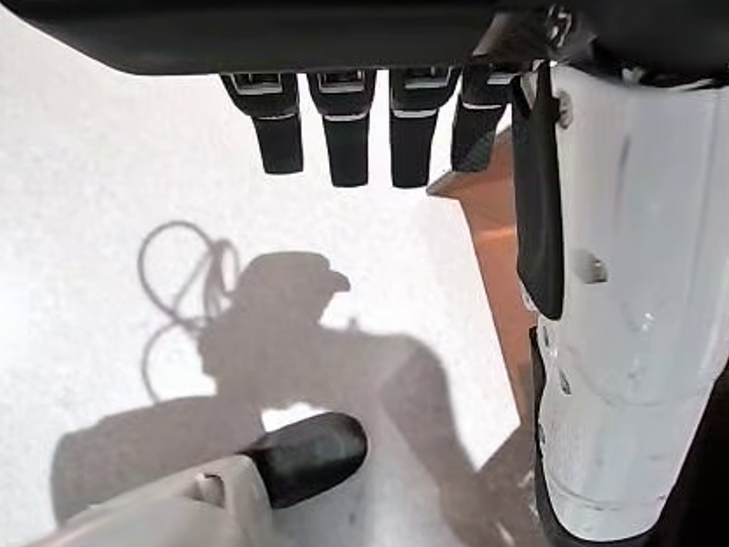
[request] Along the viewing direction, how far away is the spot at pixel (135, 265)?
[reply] 54.6 cm.
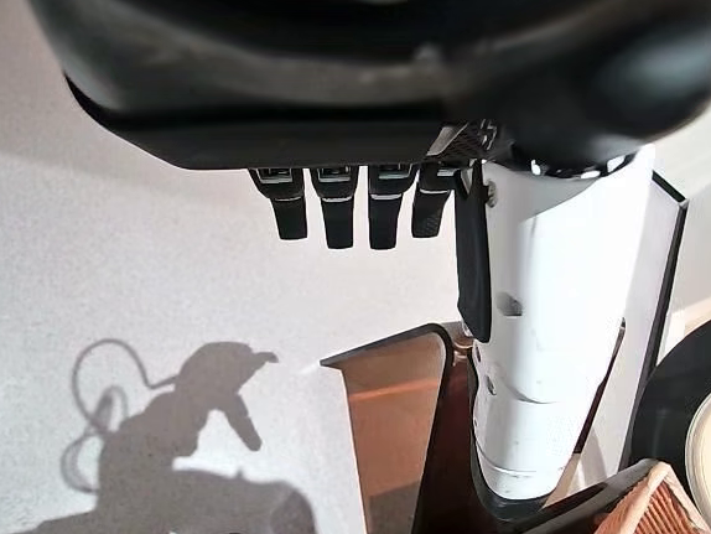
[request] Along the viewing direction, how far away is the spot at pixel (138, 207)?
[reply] 66.0 cm.
